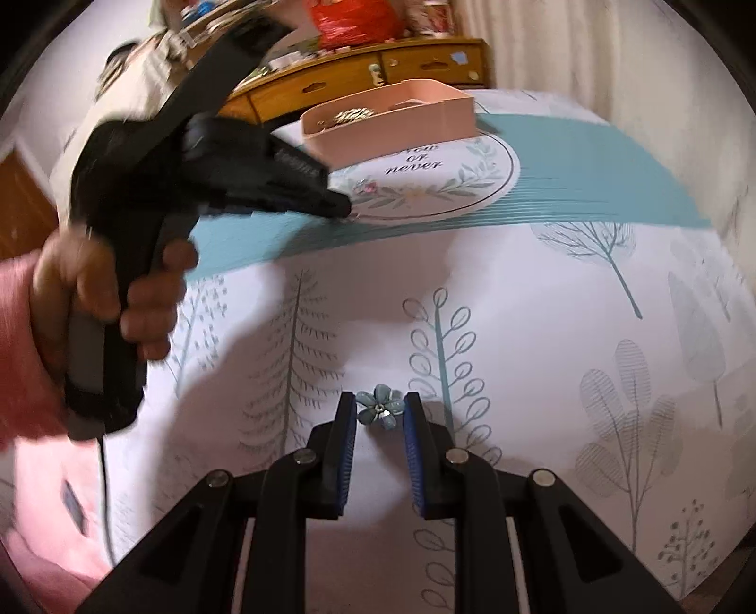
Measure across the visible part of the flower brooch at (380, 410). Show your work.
True span: about 2.0 cm
Edge pixels: (378, 385), (382, 427)
Span in pixels = sqrt((382 - 378)^2 + (427 - 385)^2) = 42 px
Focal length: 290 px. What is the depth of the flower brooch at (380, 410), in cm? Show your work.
Distance = focal length * true span / span in pixels = 290 * 2.0 / 42 = 13.8 cm
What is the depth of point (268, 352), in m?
0.166
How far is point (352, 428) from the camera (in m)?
0.101
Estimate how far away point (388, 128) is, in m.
0.232
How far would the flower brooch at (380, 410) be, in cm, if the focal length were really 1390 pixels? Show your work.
Distance = focal length * true span / span in pixels = 1390 * 2.0 / 42 = 66.2 cm
